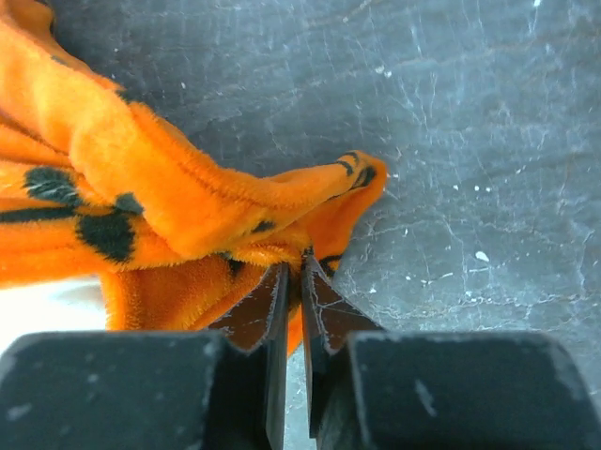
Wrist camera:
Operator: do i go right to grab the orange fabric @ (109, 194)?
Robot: No.
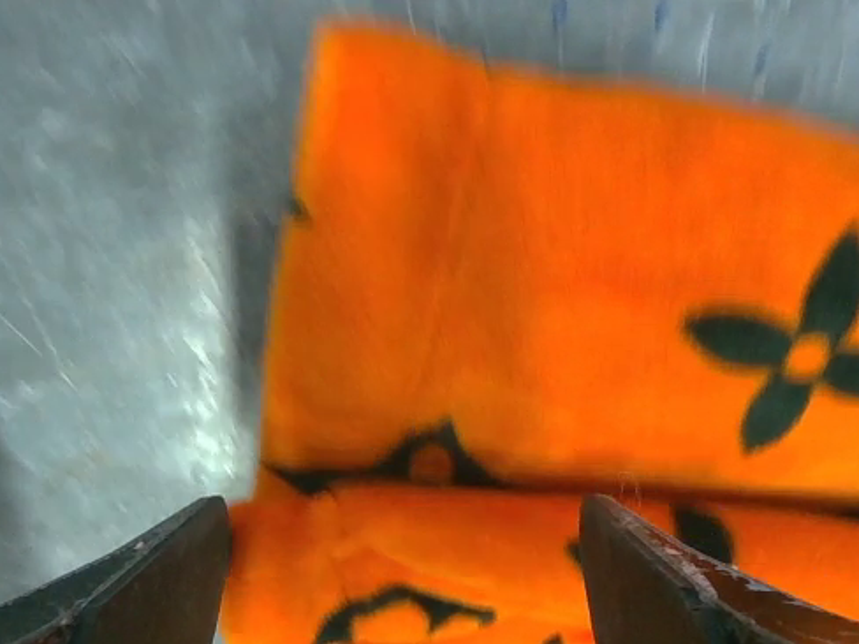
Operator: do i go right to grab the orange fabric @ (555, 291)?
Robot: Yes.
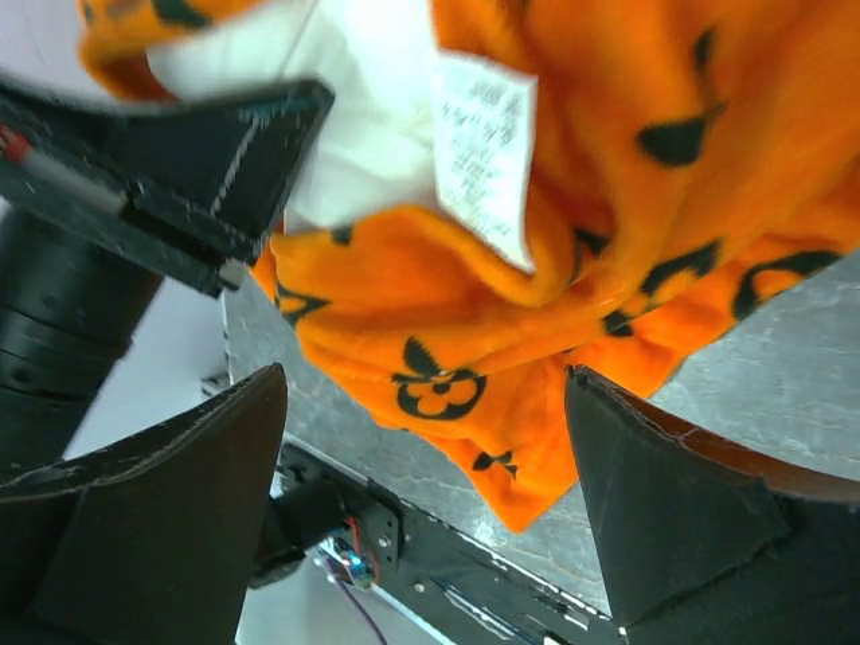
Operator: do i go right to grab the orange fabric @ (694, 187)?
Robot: Yes.
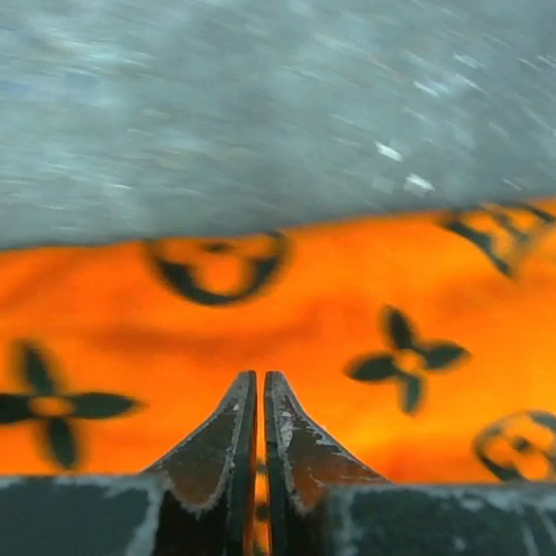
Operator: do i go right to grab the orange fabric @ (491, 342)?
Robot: Yes.
